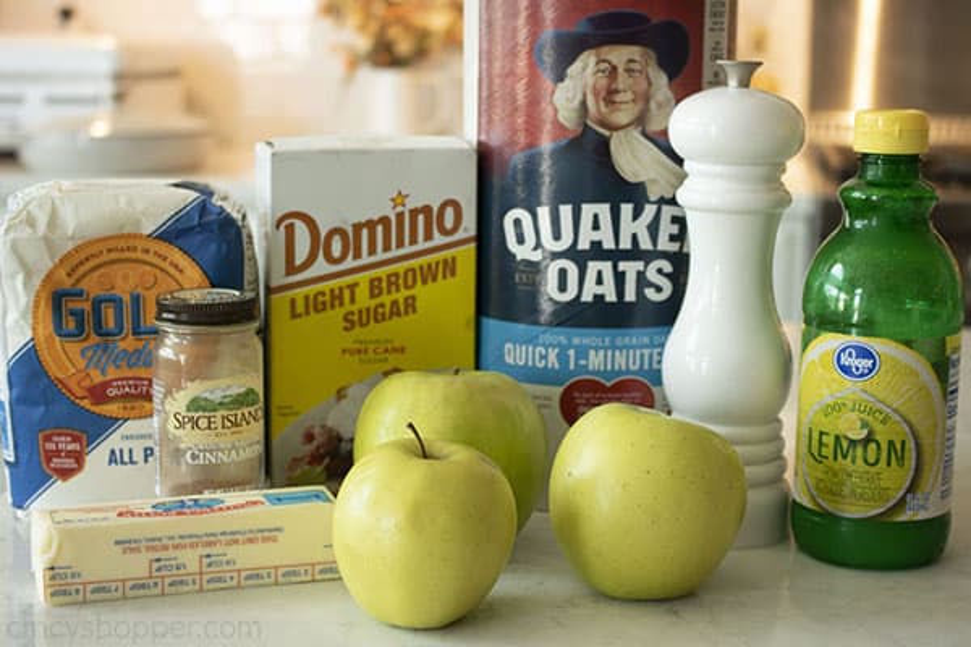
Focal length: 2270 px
The span of the cinnamon spice jar from edge to edge is 1.8 inches.
Looking at the green apple at pixel (423, 531) and the brown sugar box at pixel (360, 282), the one further back is the brown sugar box.
From the image, the width of the green apple at pixel (423, 531) is estimated at 2.8 inches.
Seen from the camera, the green bottle at pixel (879, 366) lies at a depth of 36.9 inches.
Lengthwise, the brown sugar box at pixel (360, 282) comes in at around 6.4 inches.
The true width of the green bottle at pixel (879, 366) is 2.6 inches.
The 3D distance between the cinnamon spice jar at pixel (207, 392) and the butter wrapper at pixel (183, 545) comes to 2.8 inches.
Side to side, the width of the brown sugar box at pixel (360, 282) is about 3.8 inches.
